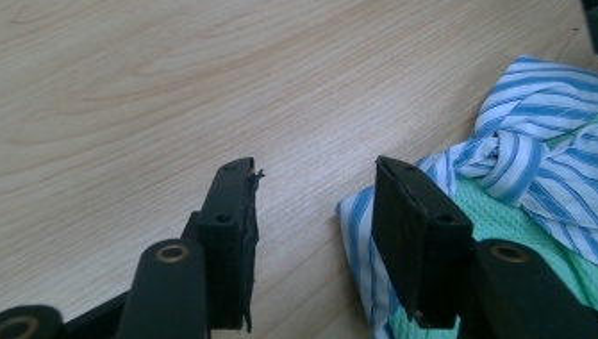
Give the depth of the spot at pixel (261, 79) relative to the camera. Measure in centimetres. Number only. 16.4
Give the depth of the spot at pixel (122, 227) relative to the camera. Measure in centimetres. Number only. 13.4
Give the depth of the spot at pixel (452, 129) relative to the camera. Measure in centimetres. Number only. 16.9
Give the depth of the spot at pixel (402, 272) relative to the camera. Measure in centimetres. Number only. 8.5
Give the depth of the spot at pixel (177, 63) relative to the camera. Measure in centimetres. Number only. 16.0
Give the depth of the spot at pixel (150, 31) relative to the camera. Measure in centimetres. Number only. 16.4
